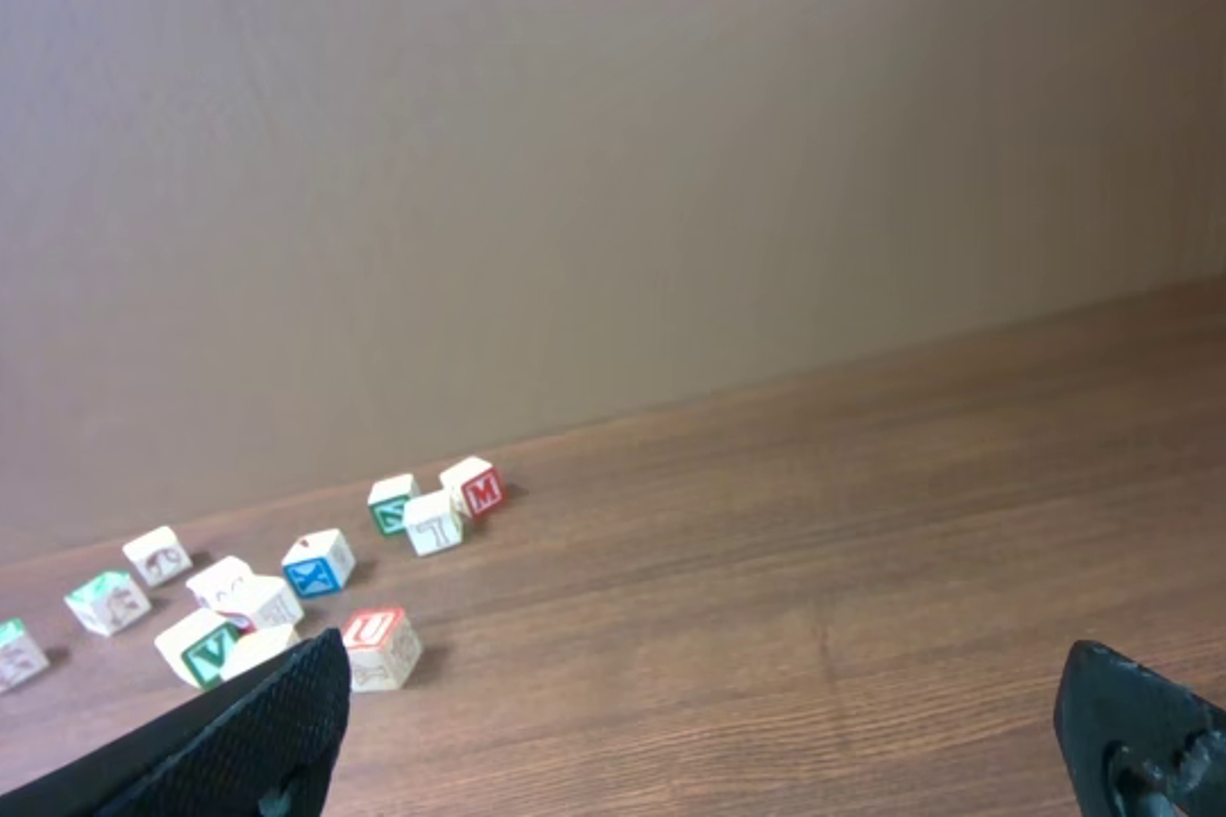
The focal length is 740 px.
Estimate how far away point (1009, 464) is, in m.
0.46
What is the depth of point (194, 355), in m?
0.58
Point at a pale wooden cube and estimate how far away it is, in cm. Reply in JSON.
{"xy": [157, 554], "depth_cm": 54.0}
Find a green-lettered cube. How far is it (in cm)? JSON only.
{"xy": [396, 489], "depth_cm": 53.7}
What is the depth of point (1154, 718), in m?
0.07
